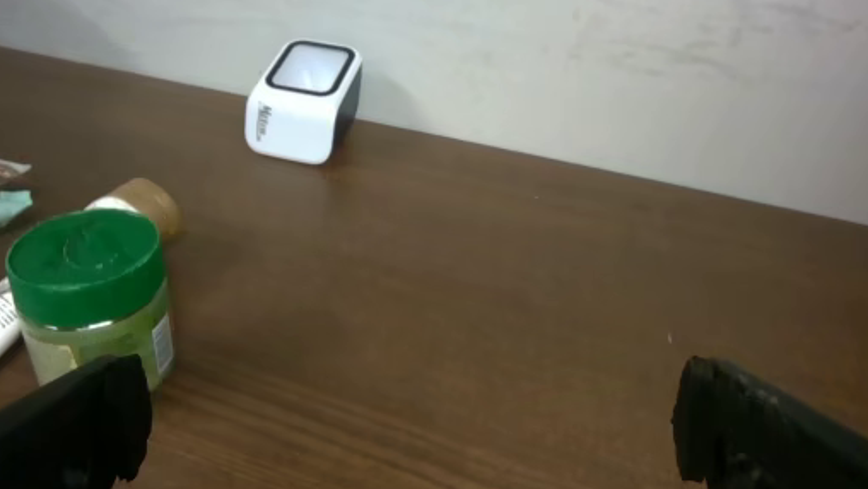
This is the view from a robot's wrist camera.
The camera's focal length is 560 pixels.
Measure the gap from the fingertips to the small barcode.
1. 152 mm
2. 348 mm
3. 100 mm
4. 230 mm
Answer: 4.
